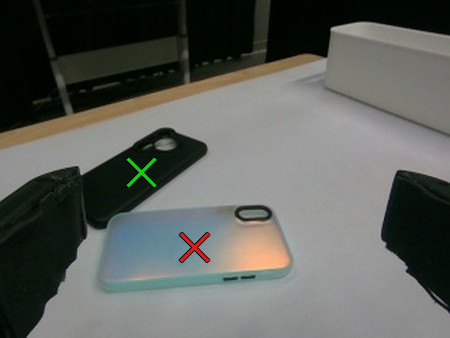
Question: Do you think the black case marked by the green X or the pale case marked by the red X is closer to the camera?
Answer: the pale case

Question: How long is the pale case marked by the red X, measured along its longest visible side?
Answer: 147 millimeters

